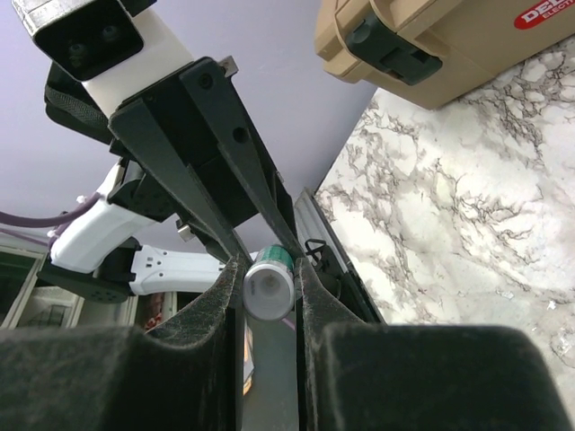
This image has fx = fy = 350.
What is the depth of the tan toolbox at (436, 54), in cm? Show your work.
True size: about 24.7 cm
Opposite edges: (318, 54), (533, 54)
Size in pixels = 533 - 318 = 215 px
Distance from the camera = focal length * true size / size in pixels = 350 * 24.7 / 215 = 40.2 cm
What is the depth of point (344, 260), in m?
0.630
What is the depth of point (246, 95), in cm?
68.3
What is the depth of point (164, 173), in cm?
18.0
